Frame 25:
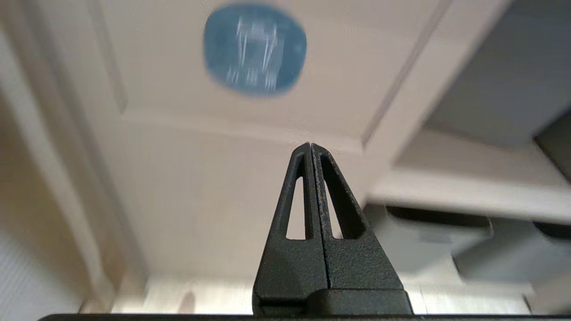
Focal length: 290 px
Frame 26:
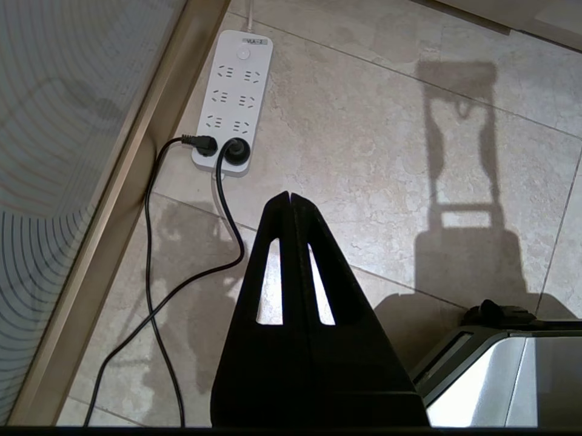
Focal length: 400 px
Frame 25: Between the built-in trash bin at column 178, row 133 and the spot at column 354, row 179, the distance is 0.25 metres.
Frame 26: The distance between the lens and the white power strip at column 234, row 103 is 0.60 metres.
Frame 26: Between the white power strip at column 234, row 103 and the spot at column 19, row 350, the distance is 0.43 metres.
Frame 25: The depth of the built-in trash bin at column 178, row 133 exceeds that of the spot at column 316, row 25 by 0.09 metres.
